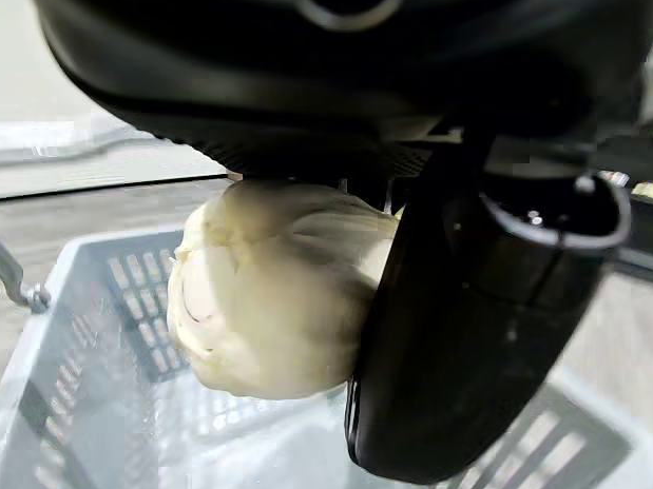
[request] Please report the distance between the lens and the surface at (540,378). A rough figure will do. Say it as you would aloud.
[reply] Six centimetres
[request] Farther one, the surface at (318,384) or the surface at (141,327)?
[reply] The surface at (141,327)
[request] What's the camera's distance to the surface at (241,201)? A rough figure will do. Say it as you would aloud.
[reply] Nine centimetres
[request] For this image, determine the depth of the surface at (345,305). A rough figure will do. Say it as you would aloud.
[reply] Eight centimetres
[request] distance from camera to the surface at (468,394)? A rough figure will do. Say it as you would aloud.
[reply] Six centimetres
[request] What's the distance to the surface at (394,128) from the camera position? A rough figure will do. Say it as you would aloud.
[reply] Six centimetres
